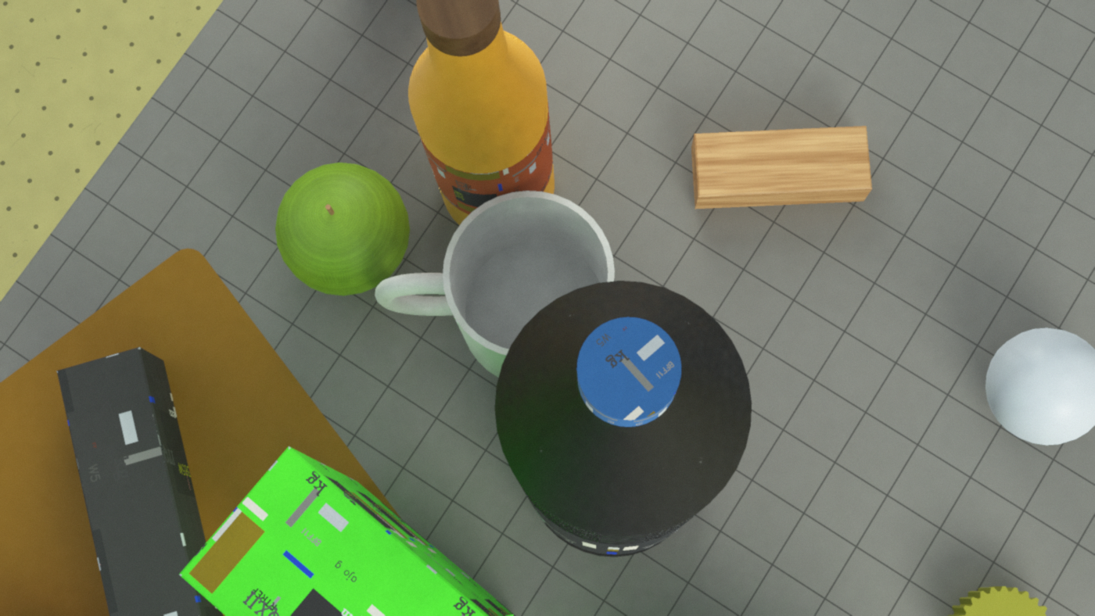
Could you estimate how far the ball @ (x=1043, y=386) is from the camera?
0.652 m.

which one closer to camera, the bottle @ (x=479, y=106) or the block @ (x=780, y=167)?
The bottle.

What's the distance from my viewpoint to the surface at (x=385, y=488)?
0.706 m.

